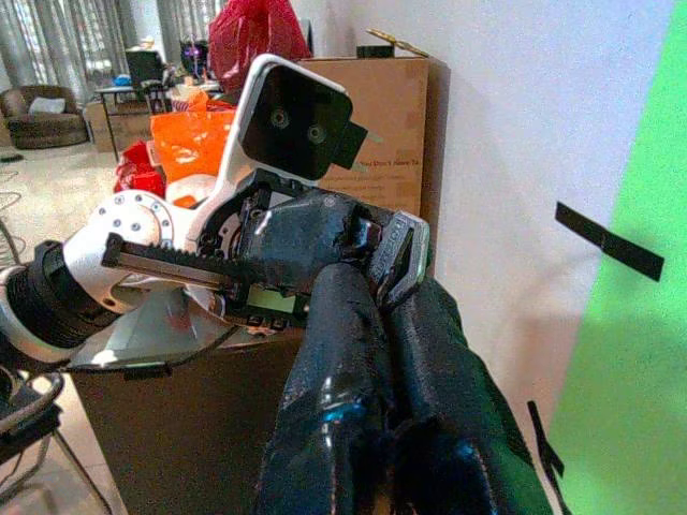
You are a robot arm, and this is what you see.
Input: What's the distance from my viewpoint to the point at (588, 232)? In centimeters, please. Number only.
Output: 36.7
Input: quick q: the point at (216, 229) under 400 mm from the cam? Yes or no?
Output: yes
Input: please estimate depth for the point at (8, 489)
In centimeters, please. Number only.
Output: 104.2
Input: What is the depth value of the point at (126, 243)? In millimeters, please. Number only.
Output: 141
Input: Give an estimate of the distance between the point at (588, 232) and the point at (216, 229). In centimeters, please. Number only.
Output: 32.0
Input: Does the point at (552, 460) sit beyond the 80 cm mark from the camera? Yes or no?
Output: no
